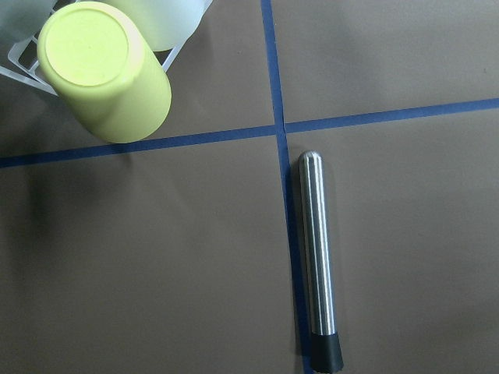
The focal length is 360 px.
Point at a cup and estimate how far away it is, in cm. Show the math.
Location: (97, 61)
Edges: (66, 102), (144, 40)
Size in the image = √((144 − 66)² + (102 − 40)²) = 100 px
Physical size ≈ 5.7 cm
Distance = focal length × physical size / size in the image = 360 × 5.7 / 100 = 20.5 cm
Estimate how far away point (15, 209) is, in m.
0.355
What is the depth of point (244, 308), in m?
0.358
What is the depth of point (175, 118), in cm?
35.3
